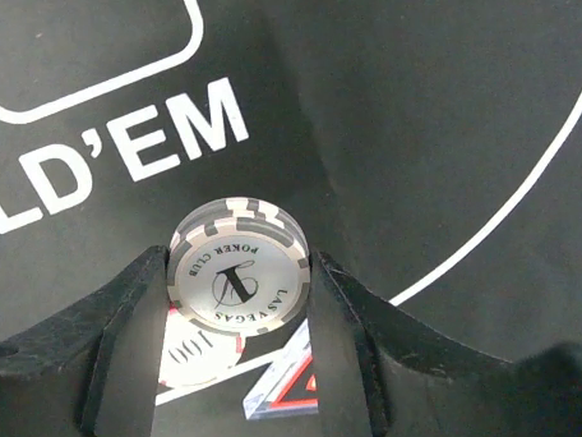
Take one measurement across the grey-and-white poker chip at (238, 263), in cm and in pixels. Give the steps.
Real span ≈ 4.0 cm
Endpoints: (238, 198), (238, 332)
Span in the image = 332 − 198 = 134 px
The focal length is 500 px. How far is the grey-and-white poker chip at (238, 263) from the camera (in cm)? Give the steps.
Distance = focal length × real span / span in the image = 500 × 4.0 / 134 = 14.9 cm
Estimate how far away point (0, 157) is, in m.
0.159
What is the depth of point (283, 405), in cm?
21.0
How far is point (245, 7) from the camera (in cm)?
15.3
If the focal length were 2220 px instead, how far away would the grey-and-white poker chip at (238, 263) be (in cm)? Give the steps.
Distance = focal length × real span / span in the image = 2220 × 4.0 / 134 = 66.3 cm
